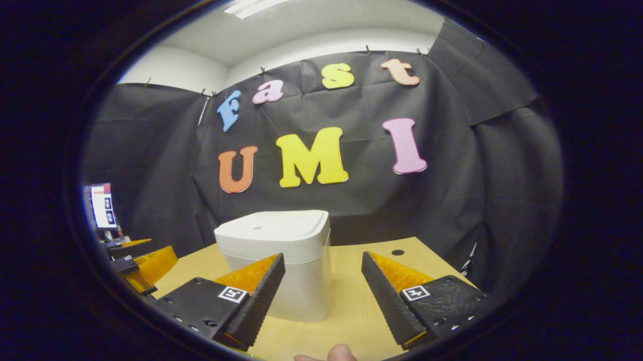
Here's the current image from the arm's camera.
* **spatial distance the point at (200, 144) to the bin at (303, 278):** 129cm
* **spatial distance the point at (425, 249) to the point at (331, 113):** 86cm
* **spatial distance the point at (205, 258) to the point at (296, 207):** 58cm
